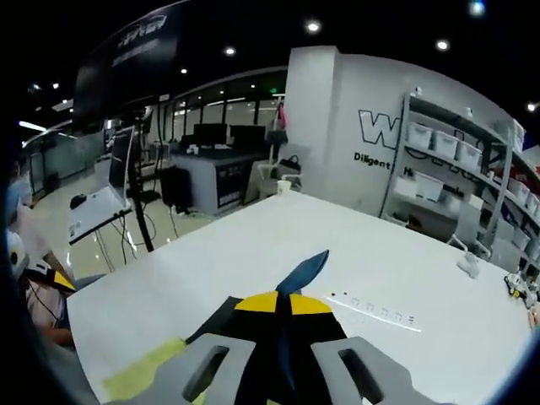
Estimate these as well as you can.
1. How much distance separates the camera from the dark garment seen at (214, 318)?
About 290 millimeters.
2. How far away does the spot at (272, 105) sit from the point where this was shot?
About 3027 millimeters from the camera.
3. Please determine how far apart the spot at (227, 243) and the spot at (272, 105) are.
Looks like 3280 millimeters.
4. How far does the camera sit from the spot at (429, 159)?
Roughly 1668 millimeters.
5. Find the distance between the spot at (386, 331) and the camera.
About 276 millimeters from the camera.
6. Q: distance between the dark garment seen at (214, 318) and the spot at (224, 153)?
Looks like 2340 millimeters.
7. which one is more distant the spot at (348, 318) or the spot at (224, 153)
Probably the spot at (224, 153).
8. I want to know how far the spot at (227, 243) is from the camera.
About 535 millimeters from the camera.
